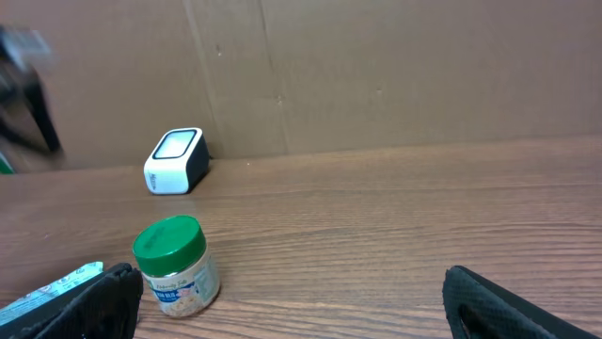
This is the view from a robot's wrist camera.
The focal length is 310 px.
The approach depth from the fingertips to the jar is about 5.8 inches.
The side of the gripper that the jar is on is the left.
